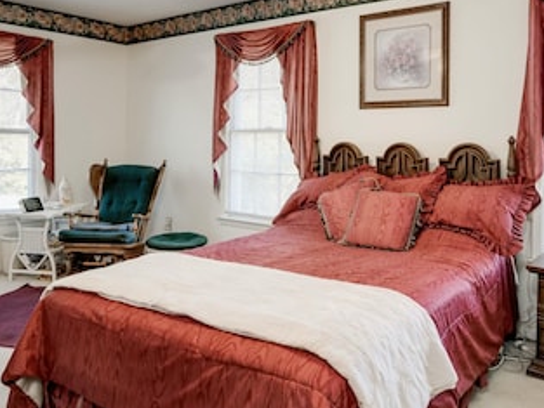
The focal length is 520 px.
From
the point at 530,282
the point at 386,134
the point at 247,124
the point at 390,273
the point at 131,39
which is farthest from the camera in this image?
the point at 131,39

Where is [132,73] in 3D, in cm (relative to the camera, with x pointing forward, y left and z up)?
(591, 152, 147)

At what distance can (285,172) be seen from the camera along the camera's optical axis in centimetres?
469

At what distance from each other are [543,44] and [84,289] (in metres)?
2.89

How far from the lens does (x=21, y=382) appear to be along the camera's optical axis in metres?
2.57

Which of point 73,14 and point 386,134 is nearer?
point 386,134

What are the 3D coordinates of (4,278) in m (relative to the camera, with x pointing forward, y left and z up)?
(5.11, 2.35, -0.63)

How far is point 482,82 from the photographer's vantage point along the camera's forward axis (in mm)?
3349

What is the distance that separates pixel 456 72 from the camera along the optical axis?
11.4 ft

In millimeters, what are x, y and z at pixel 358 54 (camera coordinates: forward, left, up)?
(3970, -692, 1184)

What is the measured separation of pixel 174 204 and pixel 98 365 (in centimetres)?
340

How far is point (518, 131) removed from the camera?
3.18 metres

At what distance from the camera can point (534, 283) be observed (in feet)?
10.7

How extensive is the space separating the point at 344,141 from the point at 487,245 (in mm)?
1549

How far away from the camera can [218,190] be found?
5.16 m

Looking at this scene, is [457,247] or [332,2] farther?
[332,2]

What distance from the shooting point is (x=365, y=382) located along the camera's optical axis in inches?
66.8

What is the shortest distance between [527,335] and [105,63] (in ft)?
15.9

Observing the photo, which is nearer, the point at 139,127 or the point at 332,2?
the point at 332,2

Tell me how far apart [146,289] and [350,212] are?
58.0 inches

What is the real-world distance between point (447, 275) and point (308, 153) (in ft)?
6.56

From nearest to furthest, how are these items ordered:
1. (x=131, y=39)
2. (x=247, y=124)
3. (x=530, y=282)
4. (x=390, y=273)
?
(x=390, y=273) < (x=530, y=282) < (x=247, y=124) < (x=131, y=39)

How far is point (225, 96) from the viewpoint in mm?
4904
